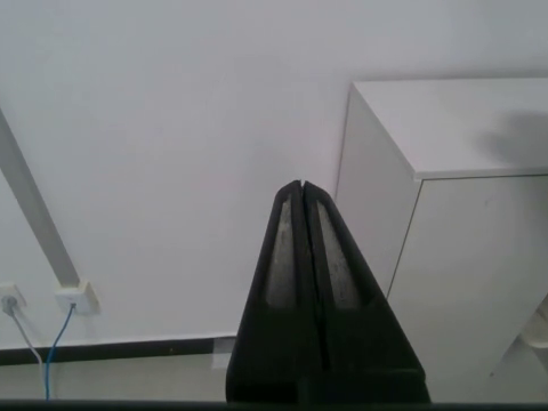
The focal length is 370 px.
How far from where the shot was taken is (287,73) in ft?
1.873

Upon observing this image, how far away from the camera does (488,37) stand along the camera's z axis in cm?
56.8

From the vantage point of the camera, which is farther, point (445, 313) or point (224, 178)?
point (224, 178)

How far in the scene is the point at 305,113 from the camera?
612 millimetres

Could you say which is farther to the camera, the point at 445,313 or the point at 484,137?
the point at 445,313

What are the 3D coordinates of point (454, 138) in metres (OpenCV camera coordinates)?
(0.204, -0.075, 0.424)

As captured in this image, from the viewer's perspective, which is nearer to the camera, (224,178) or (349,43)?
(349,43)

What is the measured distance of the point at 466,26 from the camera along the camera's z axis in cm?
55.6

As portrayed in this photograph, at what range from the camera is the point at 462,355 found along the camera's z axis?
61.5 cm

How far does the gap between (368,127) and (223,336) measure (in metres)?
0.683

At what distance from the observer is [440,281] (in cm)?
47.0

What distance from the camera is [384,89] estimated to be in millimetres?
549

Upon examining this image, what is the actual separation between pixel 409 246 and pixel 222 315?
0.614 meters

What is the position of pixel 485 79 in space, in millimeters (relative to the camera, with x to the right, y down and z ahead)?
(331, -197, 587)

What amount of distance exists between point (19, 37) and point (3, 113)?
12.7 cm

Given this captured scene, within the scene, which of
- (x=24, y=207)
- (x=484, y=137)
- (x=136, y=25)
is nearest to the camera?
(x=484, y=137)

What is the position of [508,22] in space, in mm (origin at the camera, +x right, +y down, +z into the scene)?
(347, -271, 557)

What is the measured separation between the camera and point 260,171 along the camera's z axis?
2.202ft

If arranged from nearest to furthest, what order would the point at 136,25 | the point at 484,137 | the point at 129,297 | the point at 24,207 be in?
the point at 484,137, the point at 136,25, the point at 24,207, the point at 129,297

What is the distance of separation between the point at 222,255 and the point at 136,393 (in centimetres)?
43.7

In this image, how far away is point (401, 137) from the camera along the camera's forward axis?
0.426 m

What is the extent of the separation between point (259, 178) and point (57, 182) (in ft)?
1.156

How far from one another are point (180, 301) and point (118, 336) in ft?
0.696
